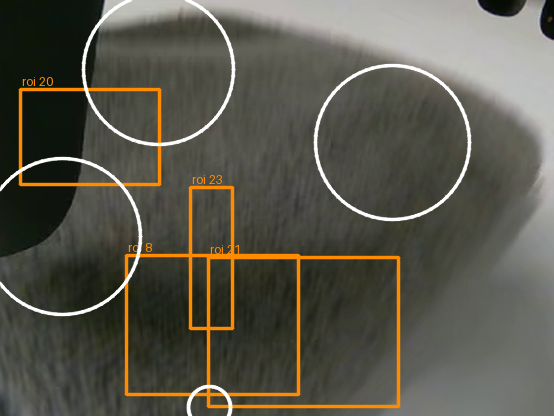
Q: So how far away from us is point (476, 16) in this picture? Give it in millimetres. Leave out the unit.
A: 598
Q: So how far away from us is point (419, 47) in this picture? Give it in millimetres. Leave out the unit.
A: 534
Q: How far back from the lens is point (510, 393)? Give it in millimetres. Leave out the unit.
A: 194
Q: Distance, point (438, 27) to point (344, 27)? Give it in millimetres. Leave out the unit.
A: 97
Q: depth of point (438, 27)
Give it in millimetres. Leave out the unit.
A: 576
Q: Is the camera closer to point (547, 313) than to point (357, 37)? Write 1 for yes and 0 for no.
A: 1
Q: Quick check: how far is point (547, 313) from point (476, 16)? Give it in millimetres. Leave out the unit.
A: 463
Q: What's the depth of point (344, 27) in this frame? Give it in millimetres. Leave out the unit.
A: 581
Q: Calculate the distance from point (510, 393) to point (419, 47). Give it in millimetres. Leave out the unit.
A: 406
